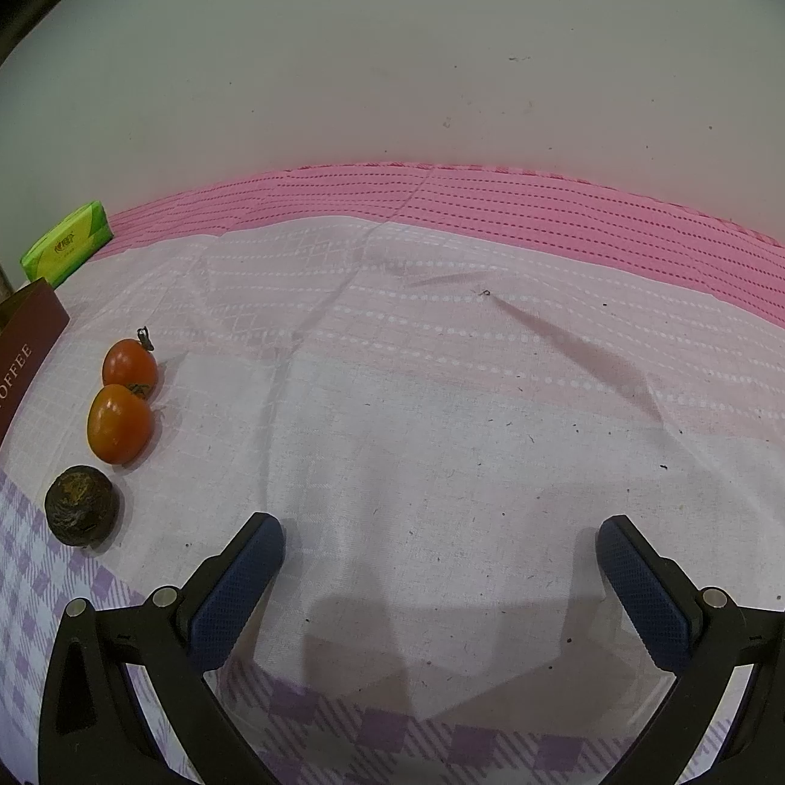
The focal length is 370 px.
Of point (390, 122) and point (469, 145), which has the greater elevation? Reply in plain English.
Point (390, 122) is higher.

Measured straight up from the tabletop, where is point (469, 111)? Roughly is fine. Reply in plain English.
It's 0.06 meters up.

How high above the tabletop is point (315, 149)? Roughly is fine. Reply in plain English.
Its height is 0.02 meters.

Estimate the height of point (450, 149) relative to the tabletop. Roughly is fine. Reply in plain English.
It's 0.02 meters up.

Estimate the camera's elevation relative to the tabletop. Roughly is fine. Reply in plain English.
It's 0.11 meters up.

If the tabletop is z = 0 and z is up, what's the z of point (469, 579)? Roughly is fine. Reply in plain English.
Its height is 0.00 meters.

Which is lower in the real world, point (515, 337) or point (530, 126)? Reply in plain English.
Point (515, 337) is lower.

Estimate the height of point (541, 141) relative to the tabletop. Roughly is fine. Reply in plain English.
Its height is 0.04 meters.

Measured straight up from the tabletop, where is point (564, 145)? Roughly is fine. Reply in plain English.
It's 0.04 meters up.

